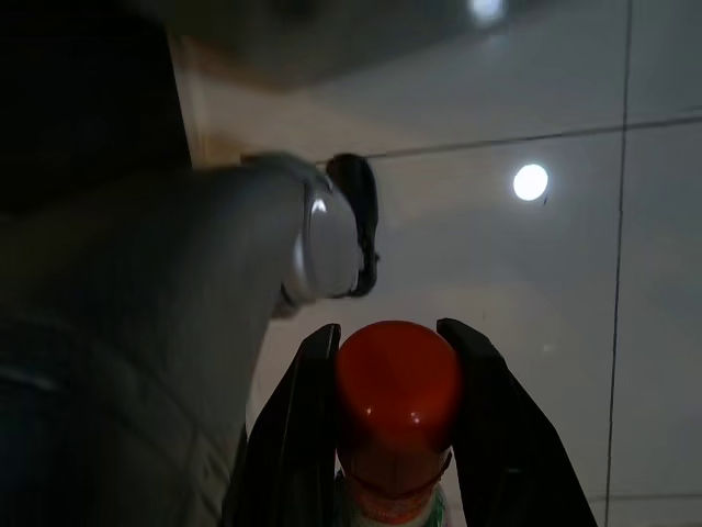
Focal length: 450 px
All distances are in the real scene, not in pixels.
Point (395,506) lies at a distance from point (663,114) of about 0.622 m.
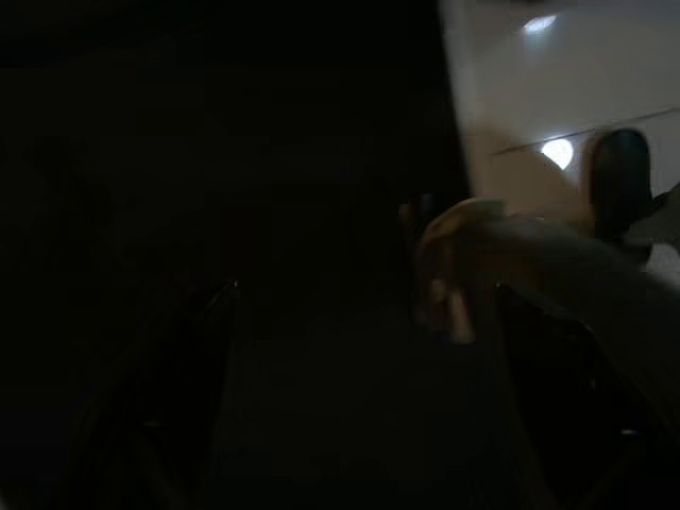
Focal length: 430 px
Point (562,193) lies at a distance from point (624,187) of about 0.073 m.
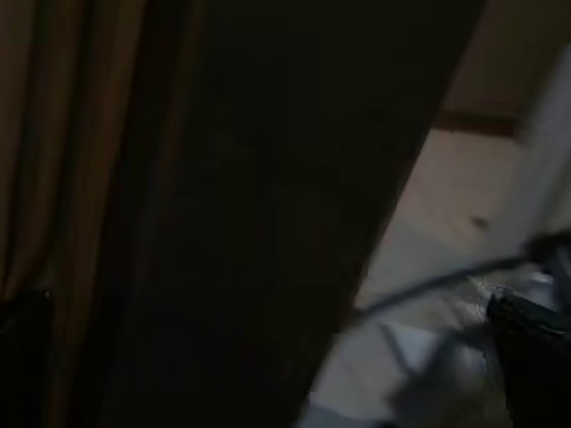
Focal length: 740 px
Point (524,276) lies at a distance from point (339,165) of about 0.241 m.
